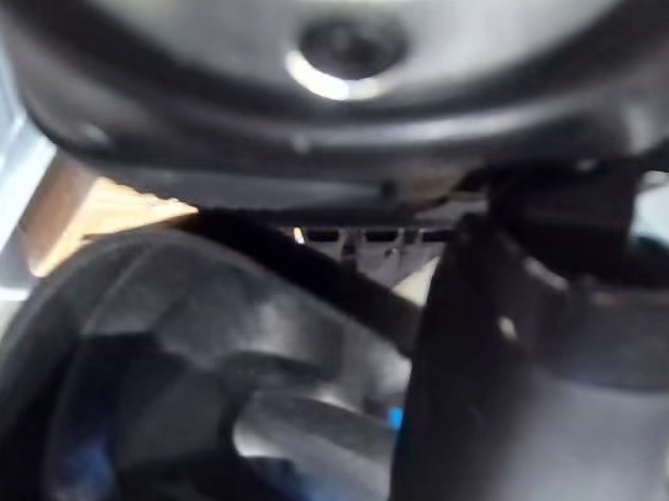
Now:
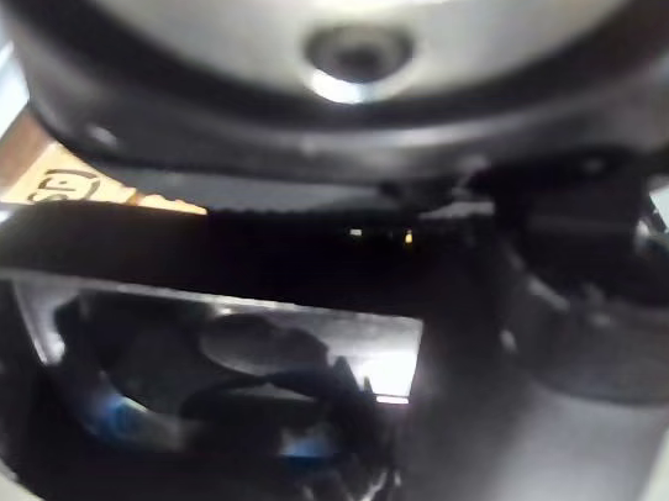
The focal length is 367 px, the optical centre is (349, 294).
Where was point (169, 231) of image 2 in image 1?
moved
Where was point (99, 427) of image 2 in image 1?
out of view
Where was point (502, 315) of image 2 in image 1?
on the gripper
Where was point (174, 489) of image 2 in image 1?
out of view
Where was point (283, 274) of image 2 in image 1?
moved
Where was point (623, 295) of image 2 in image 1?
on the gripper
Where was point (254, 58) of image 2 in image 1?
moved
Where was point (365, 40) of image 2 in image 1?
moved
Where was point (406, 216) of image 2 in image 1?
on the gripper
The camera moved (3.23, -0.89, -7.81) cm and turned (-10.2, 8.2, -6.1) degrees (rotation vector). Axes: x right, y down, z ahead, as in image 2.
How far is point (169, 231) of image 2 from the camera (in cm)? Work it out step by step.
Match in image 1: it moved, so can't triangulate
Depth by eye ≈ 8.8 cm
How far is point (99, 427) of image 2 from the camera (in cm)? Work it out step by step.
Match in image 1: out of view, so can't triangulate
Depth by eye ≈ 12.9 cm
